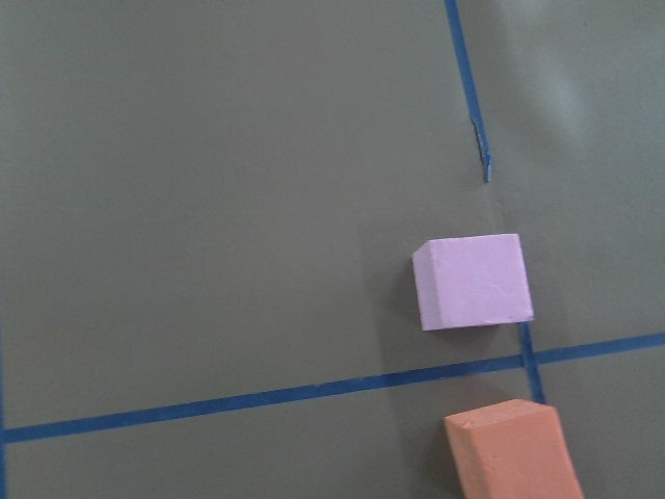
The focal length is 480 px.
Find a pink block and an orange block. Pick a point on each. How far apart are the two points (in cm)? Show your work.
Pink block: at (474, 280), depth: about 32.4 cm
Orange block: at (509, 449), depth: about 30.2 cm
Offset across the image: about 10.6 cm
Depth offset = 32.4 - 30.2 = 2.2 cm
Total distance = sqrt(offset across the image^2 + depth offset^2) = sqrt(10.6^2 + 2.2^2) = 10.8 cm
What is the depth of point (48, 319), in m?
0.362
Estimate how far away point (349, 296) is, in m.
0.376
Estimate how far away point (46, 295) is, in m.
0.365
